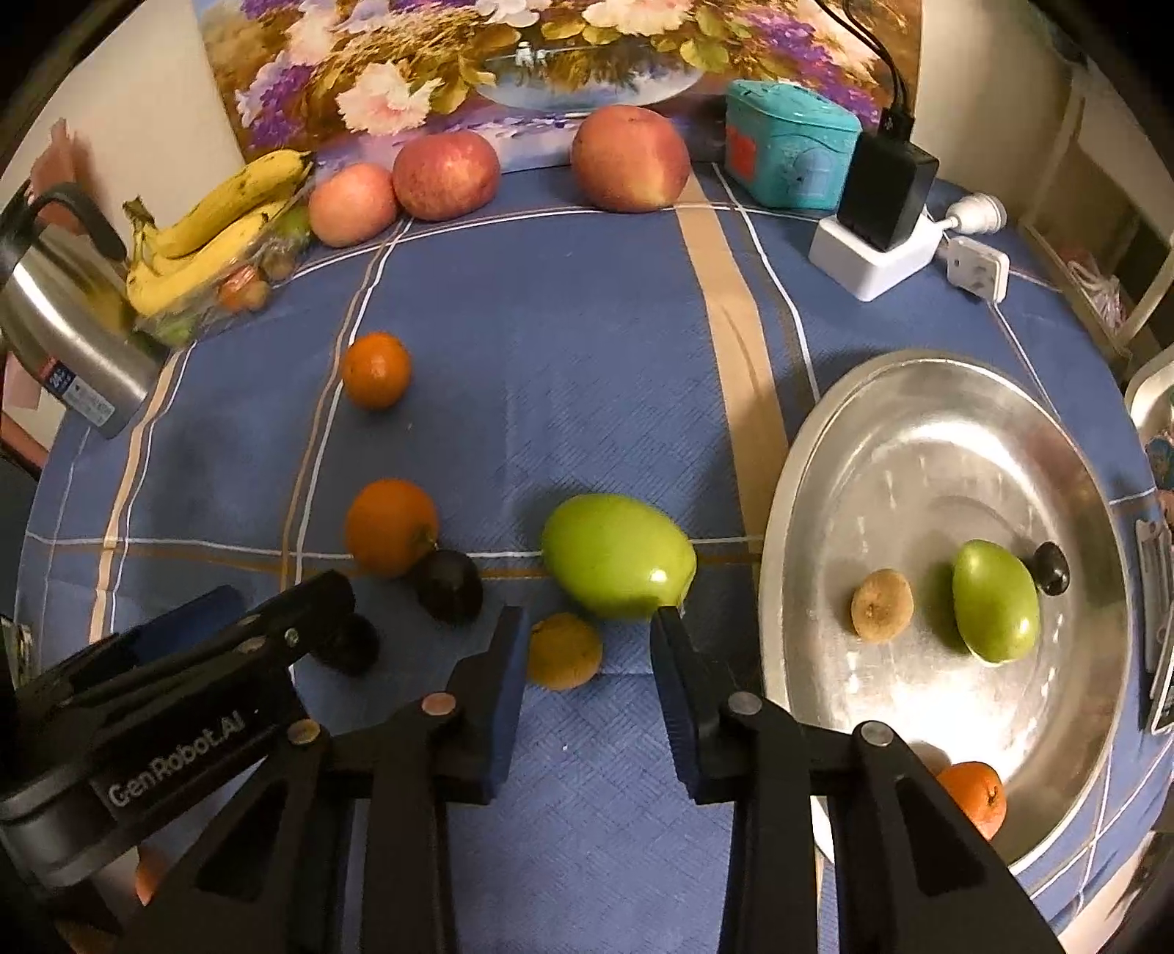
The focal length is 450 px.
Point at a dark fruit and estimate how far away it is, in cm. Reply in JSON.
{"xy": [446, 581], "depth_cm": 14.5}
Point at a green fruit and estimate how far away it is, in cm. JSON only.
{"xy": [613, 551], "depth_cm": 13.1}
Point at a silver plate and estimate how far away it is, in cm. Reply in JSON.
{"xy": [923, 455], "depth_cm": 16.3}
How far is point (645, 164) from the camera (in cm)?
20.6
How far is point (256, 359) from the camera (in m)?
0.232
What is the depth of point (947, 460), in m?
0.161
